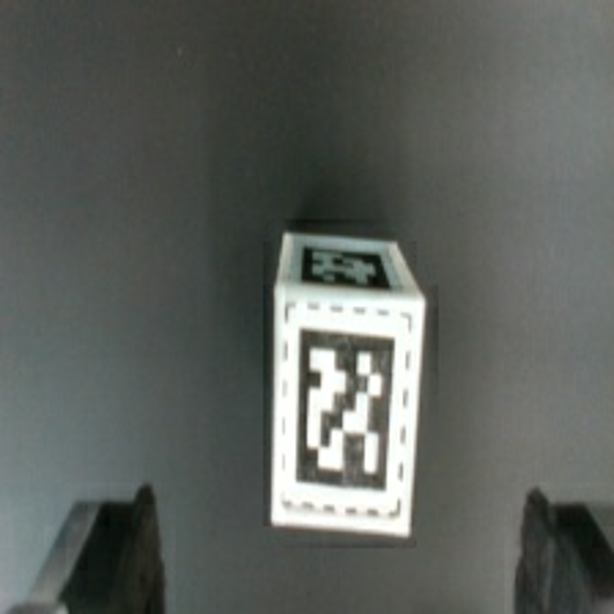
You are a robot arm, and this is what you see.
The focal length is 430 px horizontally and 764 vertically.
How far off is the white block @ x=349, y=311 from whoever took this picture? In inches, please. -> 3.5 in.
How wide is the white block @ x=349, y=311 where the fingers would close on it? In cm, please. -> 3.0 cm.
